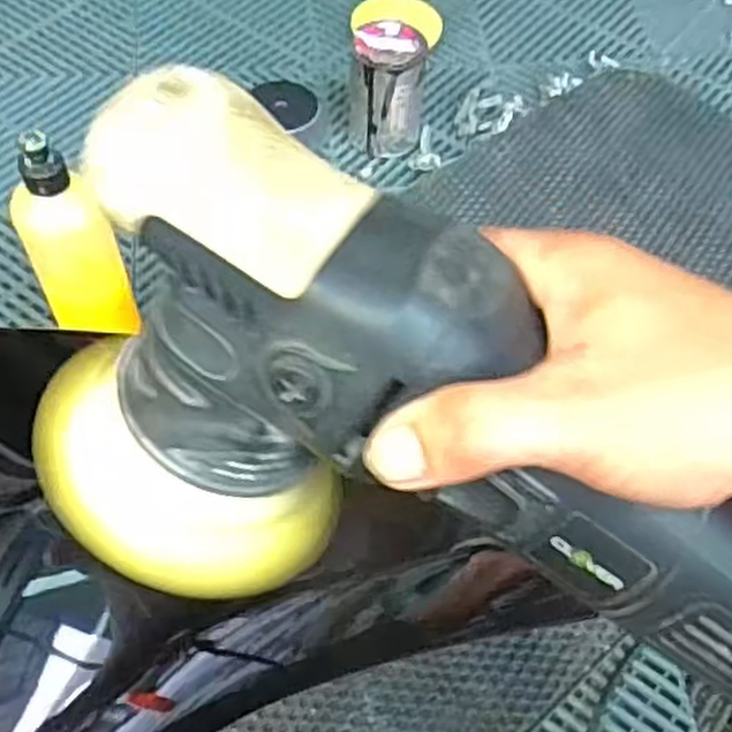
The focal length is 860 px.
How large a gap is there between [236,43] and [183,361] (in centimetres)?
83.9

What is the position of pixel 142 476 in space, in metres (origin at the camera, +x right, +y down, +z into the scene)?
(-0.082, 0.041, 0.316)

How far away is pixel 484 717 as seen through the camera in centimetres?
56.2

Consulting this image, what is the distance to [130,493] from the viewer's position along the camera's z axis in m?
0.310

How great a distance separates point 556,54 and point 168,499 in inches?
33.62

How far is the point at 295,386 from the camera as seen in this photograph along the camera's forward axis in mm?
243

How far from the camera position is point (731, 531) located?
0.808 feet

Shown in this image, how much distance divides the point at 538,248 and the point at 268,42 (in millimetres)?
841

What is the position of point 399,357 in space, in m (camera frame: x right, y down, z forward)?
(0.009, -0.001, 0.230)

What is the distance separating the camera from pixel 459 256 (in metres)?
0.246

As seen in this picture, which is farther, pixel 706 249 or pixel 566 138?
pixel 566 138

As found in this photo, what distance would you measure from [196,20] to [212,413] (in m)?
0.891

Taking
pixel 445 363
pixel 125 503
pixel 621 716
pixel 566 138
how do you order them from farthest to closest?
pixel 566 138
pixel 621 716
pixel 125 503
pixel 445 363

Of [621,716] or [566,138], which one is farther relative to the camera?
[566,138]

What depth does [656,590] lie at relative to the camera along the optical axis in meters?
0.246

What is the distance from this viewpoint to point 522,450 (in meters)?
0.218

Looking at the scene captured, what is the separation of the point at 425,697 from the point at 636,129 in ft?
2.080

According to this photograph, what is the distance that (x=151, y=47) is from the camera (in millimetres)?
1011

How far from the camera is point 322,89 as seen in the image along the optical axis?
3.141ft

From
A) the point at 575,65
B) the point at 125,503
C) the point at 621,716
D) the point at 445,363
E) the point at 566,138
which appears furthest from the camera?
the point at 575,65

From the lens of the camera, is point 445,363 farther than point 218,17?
No

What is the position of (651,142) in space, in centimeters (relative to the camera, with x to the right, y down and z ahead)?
(29.3, -22.4, 90.9)

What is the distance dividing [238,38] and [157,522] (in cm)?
83.9
